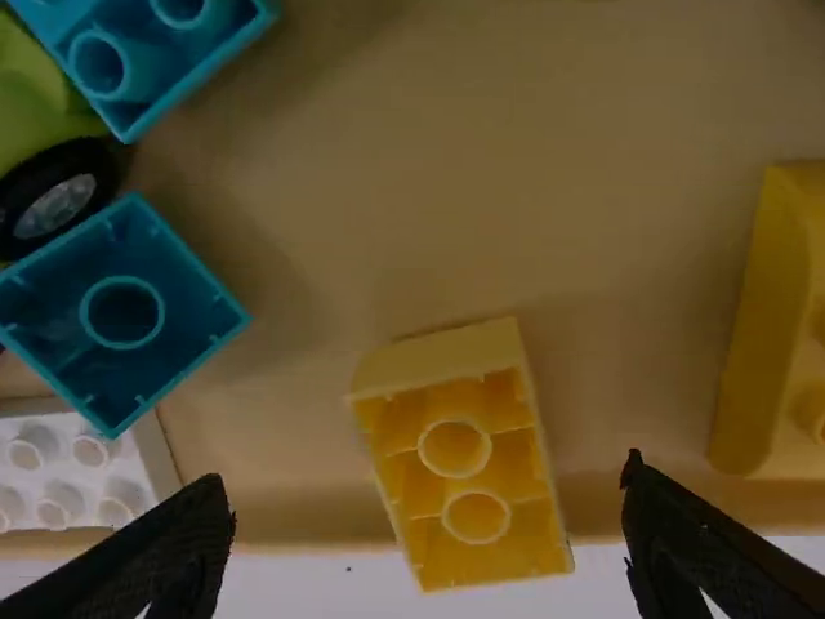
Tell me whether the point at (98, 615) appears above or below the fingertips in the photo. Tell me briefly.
In the photo, the point at (98, 615) is below the fingertips.
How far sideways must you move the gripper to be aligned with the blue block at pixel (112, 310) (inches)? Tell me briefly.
2 inches to the left.
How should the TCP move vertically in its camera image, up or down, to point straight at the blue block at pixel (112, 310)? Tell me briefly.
Up, in its own frame.
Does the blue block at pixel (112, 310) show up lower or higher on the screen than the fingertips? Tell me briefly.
In the photo, the blue block at pixel (112, 310) appears higher than the fingertips.
